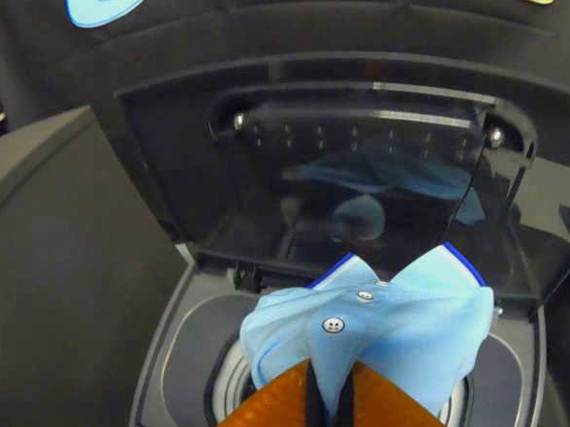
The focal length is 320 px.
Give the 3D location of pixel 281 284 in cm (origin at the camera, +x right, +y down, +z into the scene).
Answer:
(-0.5, 8.8, 34.0)

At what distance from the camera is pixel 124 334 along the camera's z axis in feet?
0.96

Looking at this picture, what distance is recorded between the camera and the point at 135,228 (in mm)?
312

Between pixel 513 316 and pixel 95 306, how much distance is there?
0.43 meters

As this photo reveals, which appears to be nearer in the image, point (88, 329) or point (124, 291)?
point (88, 329)

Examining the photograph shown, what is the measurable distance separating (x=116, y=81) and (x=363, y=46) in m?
0.64

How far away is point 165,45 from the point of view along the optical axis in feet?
2.04

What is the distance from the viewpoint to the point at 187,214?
30.6 centimetres

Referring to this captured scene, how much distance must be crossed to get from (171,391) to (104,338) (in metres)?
0.09

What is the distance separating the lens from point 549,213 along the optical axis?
173 mm

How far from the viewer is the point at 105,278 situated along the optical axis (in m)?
0.27

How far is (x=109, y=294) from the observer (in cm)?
27.6

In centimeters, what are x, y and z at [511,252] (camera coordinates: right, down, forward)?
(18.5, 3.4, 21.2)

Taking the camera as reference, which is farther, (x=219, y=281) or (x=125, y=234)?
(x=219, y=281)

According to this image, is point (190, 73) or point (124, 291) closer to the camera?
point (190, 73)

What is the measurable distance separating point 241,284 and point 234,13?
0.62 metres

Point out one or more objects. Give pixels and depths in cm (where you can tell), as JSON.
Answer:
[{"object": "dark grey slanted panel", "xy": [45, 283]}, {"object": "grey top-loading washing machine", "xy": [173, 350], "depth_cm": 29.5}, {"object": "light blue shirt", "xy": [384, 325]}]

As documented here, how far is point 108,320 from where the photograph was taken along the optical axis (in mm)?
272
